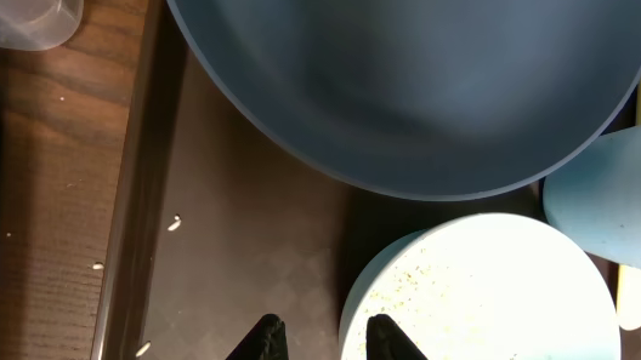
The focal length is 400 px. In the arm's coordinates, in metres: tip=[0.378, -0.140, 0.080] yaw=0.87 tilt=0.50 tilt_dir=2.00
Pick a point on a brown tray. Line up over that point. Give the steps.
Brown tray: at (279, 235)
Where the gripper would land: (276, 267)
Gap right in the image ≈ 0.001 m
Gap up in the image ≈ 0.016 m
Image right, in the arm's axes = (cos(yaw), sin(yaw)) = (cos(0.87), sin(0.87)) = (0.645, 0.764)
Image up, in the arm's axes = (-sin(yaw), cos(yaw)) = (-0.764, 0.645)
Move = gap right · image right + gap up · image up = 0.001 · (0.645, 0.764) + 0.016 · (-0.764, 0.645) = (-0.012, 0.011) m
Target = tip + move = (0.378, -0.140) + (-0.012, 0.011) = (0.366, -0.129) m
Distance to move = √((-0.012)² + 0.011²) = 0.016 m
Lined up already (within 0.02 m)? 0.016 < 0.02, so yes
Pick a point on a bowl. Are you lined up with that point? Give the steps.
Bowl: at (544, 292)
Where the gripper would land: (276, 267)
Gap right in the image ≈ 0.118 m
Gap up in the image ≈ -0.009 m
Image right, in the arm's axes = (cos(yaw), sin(yaw)) = (cos(0.87), sin(0.87)) = (0.645, 0.764)
Image up, in the arm's axes = (-sin(yaw), cos(yaw)) = (-0.764, 0.645)
Move = gap right · image right + gap up · image up = 0.118 · (0.645, 0.764) + (-0.009) · (-0.764, 0.645) = (0.083, 0.084) m
Target = tip + move = (0.378, -0.140) + (0.083, 0.084) = (0.461, -0.056) m
Distance to move = √(0.083² + 0.084²) = 0.118 m
Lined up (within 0.02 m)? 0.118 ≥ 0.02, so no
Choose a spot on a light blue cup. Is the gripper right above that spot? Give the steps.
Light blue cup: at (625, 195)
Where the gripper would land: (276, 267)
Gap right in the image ≈ 0.129 m
Gap up in the image ≈ 0.035 m
Image right, in the arm's axes = (cos(yaw), sin(yaw)) = (cos(0.87), sin(0.87)) = (0.645, 0.764)
Image up, in the arm's axes = (-sin(yaw), cos(yaw)) = (-0.764, 0.645)
Move = gap right · image right + gap up · image up = 0.129 · (0.645, 0.764) + 0.035 · (-0.764, 0.645) = (0.056, 0.121) m
Target = tip + move = (0.378, -0.140) + (0.056, 0.121) = (0.434, -0.019) m
Distance to move = √(0.056² + 0.121²) = 0.133 m
Lined up (within 0.02 m)? 0.133 ≥ 0.02, so no
